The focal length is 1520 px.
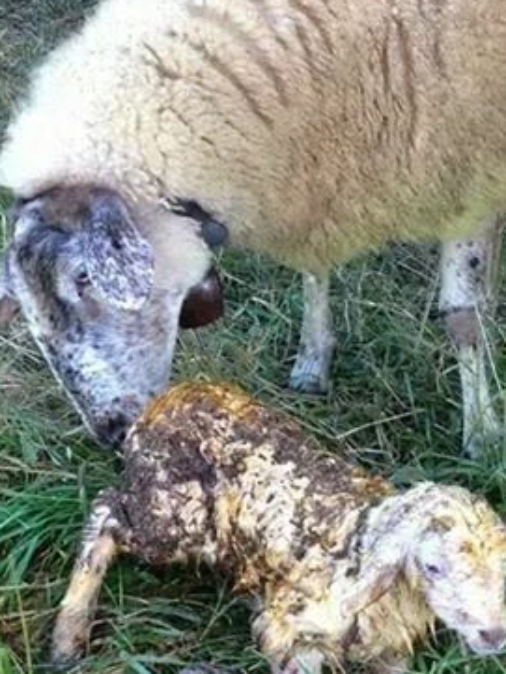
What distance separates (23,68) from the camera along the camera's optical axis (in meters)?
4.55

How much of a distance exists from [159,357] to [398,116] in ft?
2.12

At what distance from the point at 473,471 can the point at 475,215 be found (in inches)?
21.0

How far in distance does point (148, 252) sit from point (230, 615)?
2.00ft

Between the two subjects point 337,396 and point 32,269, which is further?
point 337,396

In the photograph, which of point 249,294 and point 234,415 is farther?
point 249,294

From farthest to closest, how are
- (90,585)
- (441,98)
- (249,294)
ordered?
(249,294)
(441,98)
(90,585)

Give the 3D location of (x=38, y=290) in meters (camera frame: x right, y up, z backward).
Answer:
(-0.36, 0.08, -2.54)

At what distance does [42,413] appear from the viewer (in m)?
2.96

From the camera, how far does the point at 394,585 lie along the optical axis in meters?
2.14

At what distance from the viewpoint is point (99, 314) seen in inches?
100

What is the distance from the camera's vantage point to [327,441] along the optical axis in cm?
296

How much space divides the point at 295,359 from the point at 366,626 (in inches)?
48.1

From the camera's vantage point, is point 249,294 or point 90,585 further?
point 249,294

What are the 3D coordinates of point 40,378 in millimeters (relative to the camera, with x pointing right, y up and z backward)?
(-427, -82, -3067)

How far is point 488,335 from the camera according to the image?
3.08 metres

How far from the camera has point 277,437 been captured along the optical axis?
7.90 ft

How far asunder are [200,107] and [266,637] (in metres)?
0.92

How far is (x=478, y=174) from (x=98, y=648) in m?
1.19

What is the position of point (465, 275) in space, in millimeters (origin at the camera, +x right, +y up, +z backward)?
(443, 128, -3164)

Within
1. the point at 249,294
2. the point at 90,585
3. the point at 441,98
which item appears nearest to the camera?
the point at 90,585

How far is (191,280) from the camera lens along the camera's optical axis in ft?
8.57

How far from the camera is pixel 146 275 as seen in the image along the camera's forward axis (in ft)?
8.22
